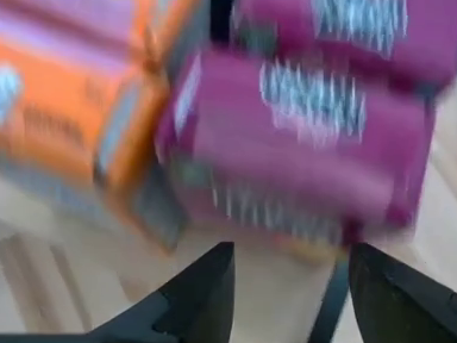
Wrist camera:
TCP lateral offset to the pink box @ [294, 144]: 0.1 cm to the left.
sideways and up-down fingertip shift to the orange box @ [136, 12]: 4.6 cm to the left; 6.6 cm up.
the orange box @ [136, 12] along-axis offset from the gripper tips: 2.8 cm.
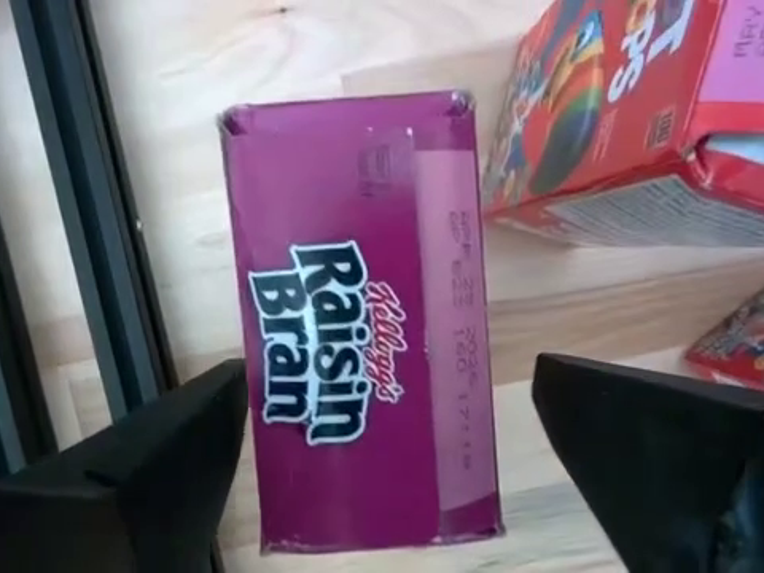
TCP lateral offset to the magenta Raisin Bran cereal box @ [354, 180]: 0.8 cm to the left.
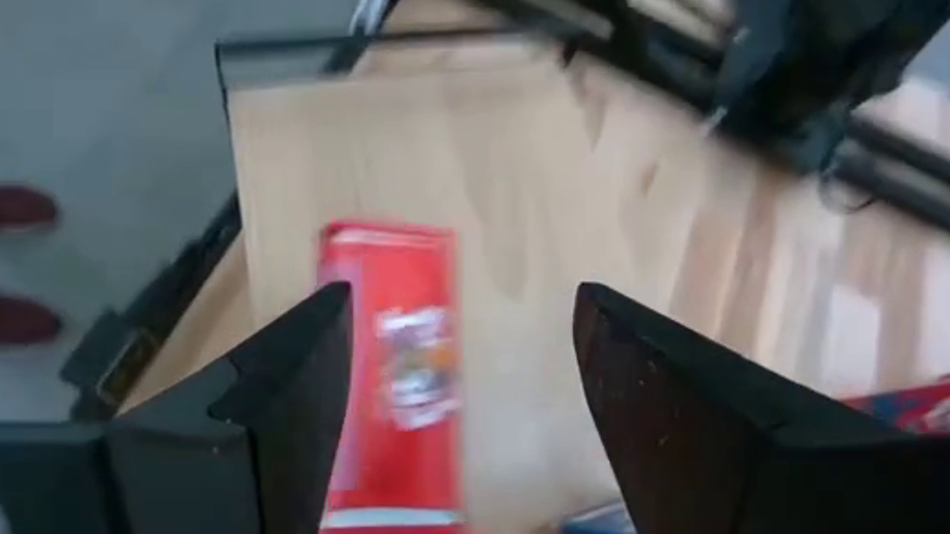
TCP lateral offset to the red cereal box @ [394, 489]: 1.5 cm to the left.
